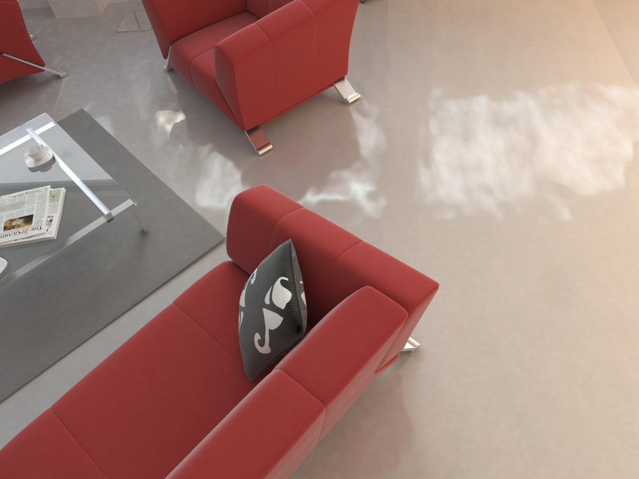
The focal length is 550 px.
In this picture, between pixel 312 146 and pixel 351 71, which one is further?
pixel 351 71

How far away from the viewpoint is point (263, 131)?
355 cm

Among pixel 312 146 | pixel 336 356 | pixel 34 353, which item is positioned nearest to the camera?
pixel 336 356

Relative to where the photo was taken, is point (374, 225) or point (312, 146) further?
point (312, 146)

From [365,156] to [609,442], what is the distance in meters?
1.93

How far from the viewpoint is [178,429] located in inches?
78.7

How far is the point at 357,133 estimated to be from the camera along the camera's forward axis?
346 cm

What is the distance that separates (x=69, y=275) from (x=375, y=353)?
1.95m

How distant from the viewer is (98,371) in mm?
2154

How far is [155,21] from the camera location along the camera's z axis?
3.56 metres

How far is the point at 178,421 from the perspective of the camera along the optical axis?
201 cm

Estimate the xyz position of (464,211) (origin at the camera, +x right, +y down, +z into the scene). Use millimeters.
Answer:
(784, -150, 2991)

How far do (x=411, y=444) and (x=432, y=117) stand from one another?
2.05m

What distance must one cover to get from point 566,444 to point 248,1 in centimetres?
321

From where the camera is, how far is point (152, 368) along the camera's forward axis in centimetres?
214

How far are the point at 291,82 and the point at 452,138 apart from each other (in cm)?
103

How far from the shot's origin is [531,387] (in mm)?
2361

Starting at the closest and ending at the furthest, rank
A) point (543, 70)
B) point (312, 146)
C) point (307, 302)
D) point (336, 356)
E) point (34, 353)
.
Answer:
point (336, 356)
point (307, 302)
point (34, 353)
point (312, 146)
point (543, 70)

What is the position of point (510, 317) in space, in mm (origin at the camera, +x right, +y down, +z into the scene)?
(889, 364, 2572)

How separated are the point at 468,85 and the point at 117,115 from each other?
238 cm

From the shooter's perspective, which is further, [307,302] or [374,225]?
[374,225]

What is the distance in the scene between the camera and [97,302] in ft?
9.28

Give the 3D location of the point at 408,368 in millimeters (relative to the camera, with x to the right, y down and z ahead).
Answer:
(396, 574, 2464)
